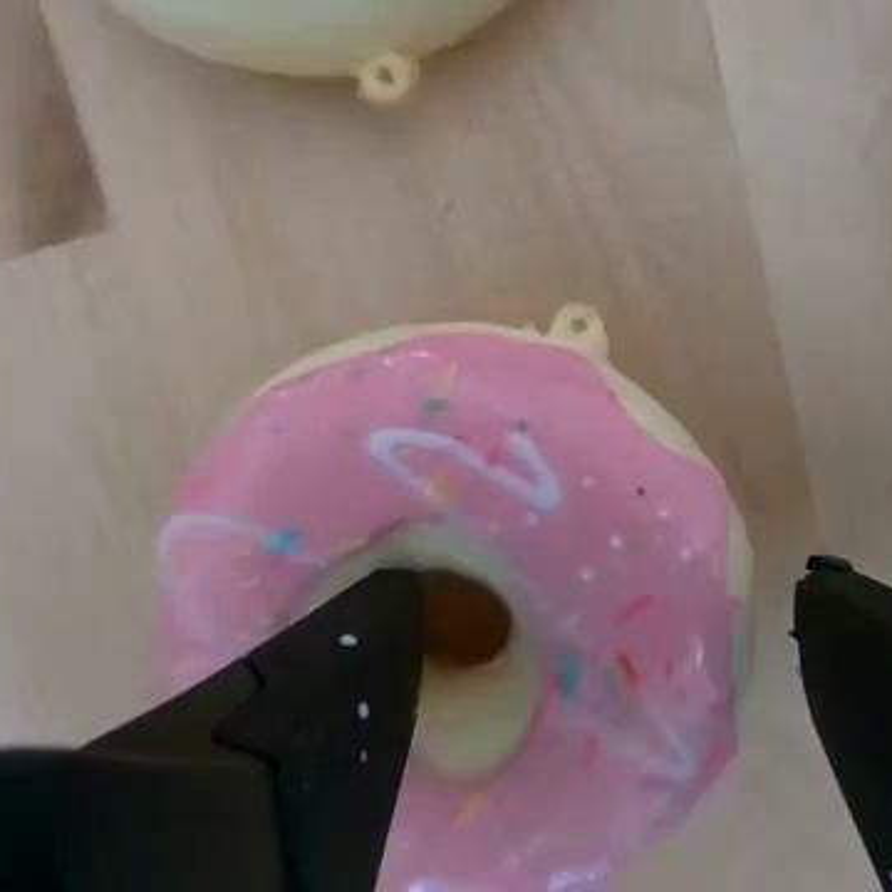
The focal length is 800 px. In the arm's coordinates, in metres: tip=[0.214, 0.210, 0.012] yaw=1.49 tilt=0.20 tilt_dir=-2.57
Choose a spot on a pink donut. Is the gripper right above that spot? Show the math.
Pink donut: at (454, 630)
Where the gripper would land: (611, 586)
Gap right in the picture: about -0.020 m
Gap up in the picture: about -0.004 m
Picture right, in the arm's axes = (cos(yaw), sin(yaw)) = (cos(1.49), sin(1.49)) = (0.081, 0.997)
Picture up, in the arm's axes = (-sin(yaw), cos(yaw)) = (-0.997, 0.081)
Move = gap right * picture right + gap up * picture up = -0.020 * (0.081, 0.997) + (-0.004) * (-0.997, 0.081) = (0.002, -0.020) m
New position = tip + move = (0.214, 0.210) + (0.002, -0.020) = (0.216, 0.190) m
Distance to move = sqrt(0.002^2 + (-0.020)^2) = 0.02010 m
Lined up (within 0.02 m)? 0.02010 >= 0.02, so no
